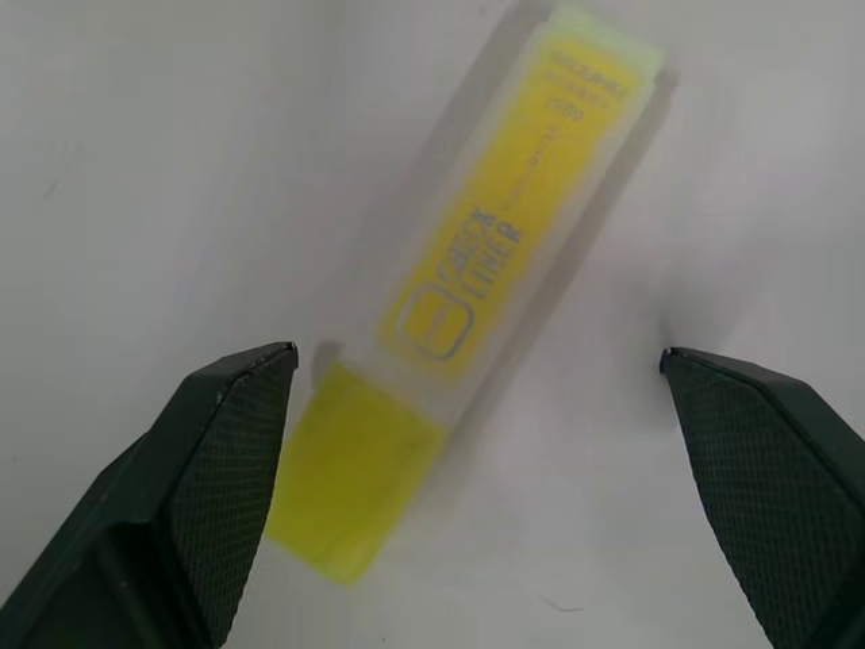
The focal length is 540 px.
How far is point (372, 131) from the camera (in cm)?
10.5
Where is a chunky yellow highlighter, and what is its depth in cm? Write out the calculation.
Location: (380, 418)
Edge pixels: (297, 554), (614, 31)
Size in the image = √((614 − 297)² + (554 − 31)²) = 612 px
Physical size ≈ 11.2 cm
Distance from the camera = focal length × physical size / size in the image = 540 × 11.2 / 612 = 9.9 cm
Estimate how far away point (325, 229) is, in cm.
10.4
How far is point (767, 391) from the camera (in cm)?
7.3
